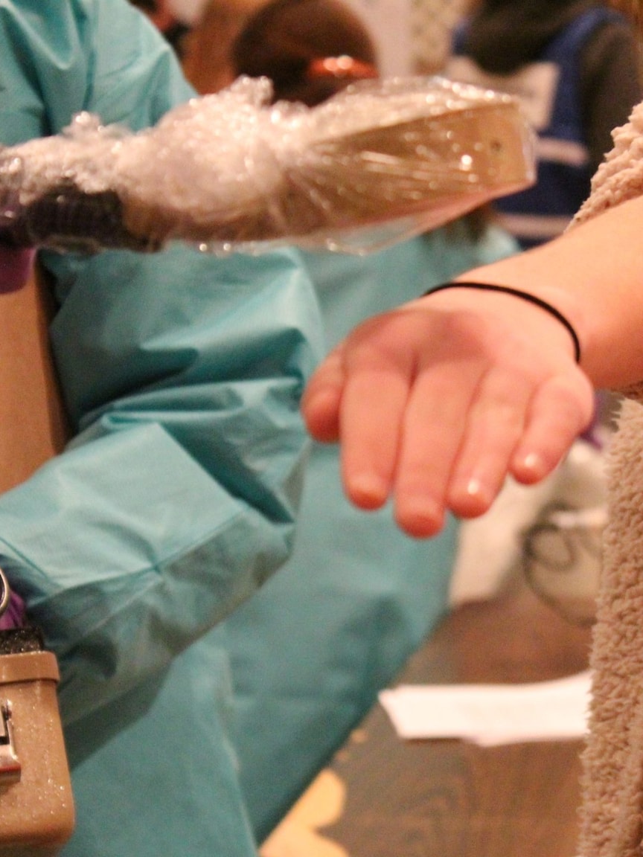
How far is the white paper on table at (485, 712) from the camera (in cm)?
270.5
